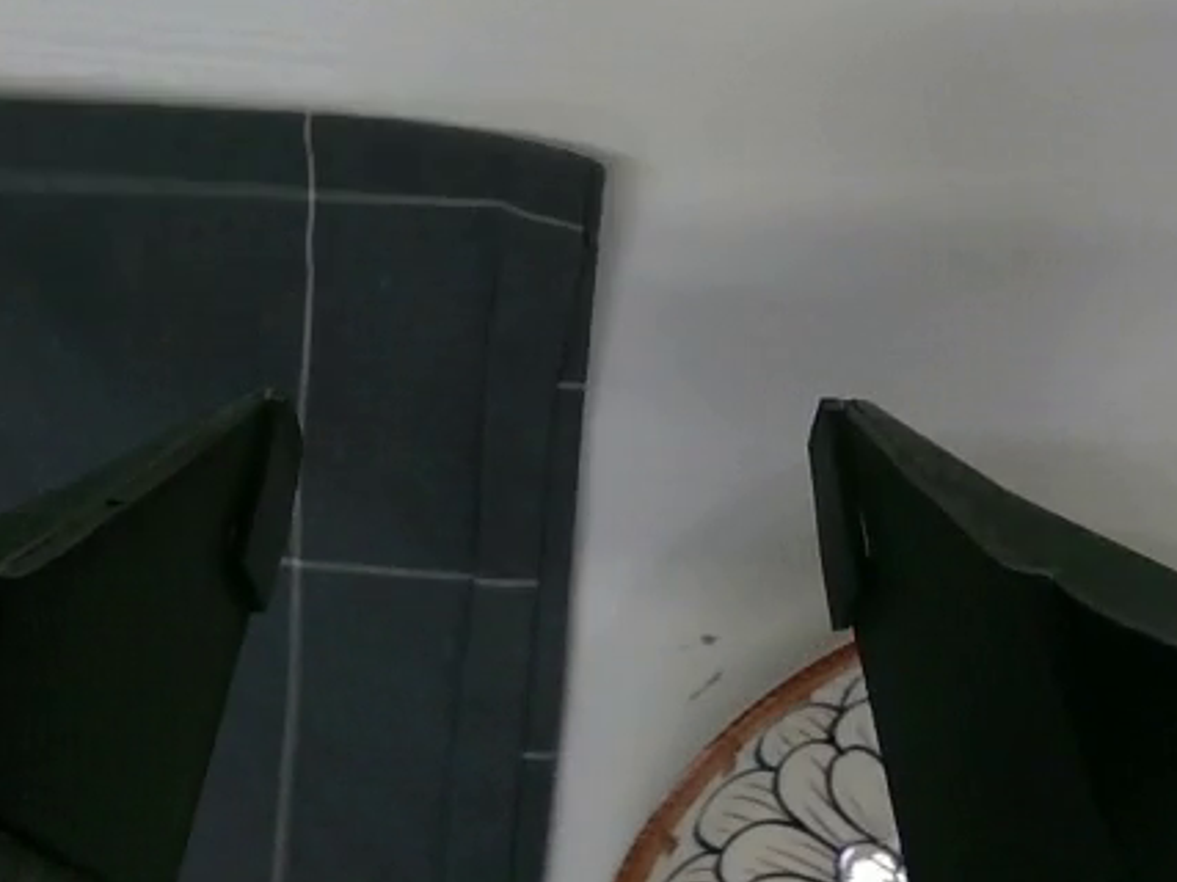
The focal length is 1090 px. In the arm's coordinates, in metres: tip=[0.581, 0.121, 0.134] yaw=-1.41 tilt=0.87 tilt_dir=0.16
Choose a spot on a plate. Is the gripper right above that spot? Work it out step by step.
Plate: pixel (767, 855)
Going straight down, the gripper lands at: (569, 367)
Gap right in the image: about 0.049 m
Gap up in the image: about -0.119 m
Image right, in the arm's axes = (cos(yaw), sin(yaw)) = (cos(-1.41), sin(-1.41)) = (0.160, -0.987)
Image up, in the arm's axes = (-sin(yaw), cos(yaw)) = (0.987, 0.160)
Move = gap right * image right + gap up * image up = 0.049 * (0.160, -0.987) + (-0.119) * (0.987, 0.160) = (-0.110, -0.067) m
New position = tip + move = (0.581, 0.121) + (-0.110, -0.067) = (0.471, 0.054) m
Distance to move = sqrt((-0.110)^2 + (-0.067)^2) = 0.129 m
Lined up (within 0.02 m)? 0.129 >= 0.02, so no
